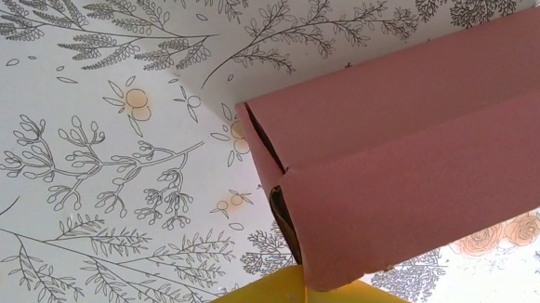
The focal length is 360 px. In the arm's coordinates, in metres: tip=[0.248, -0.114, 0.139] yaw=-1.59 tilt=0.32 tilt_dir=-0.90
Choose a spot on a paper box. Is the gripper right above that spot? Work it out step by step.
Paper box: pixel (388, 157)
Spot straight below the gripper: (250, 159)
Gap right in the image ≈ 0.031 m
Gap up in the image ≈ 0.027 m
Image right, in the arm's axes = (cos(yaw), sin(yaw)) = (cos(-1.59), sin(-1.59)) = (-0.019, -1.000)
Image up, in the arm's axes = (-sin(yaw), cos(yaw)) = (1.000, -0.019)
Move = gap right * image right + gap up * image up = 0.031 * (-0.019, -1.000) + 0.027 * (1.000, -0.019) = (0.026, -0.032) m
Goal = tip + move = (0.248, -0.114) + (0.026, -0.032) = (0.274, -0.146) m
Length of the move = sqrt(0.026^2 + (-0.032)^2) = 0.041 m
Lined up (within 0.02 m)? 0.041 >= 0.02, so no
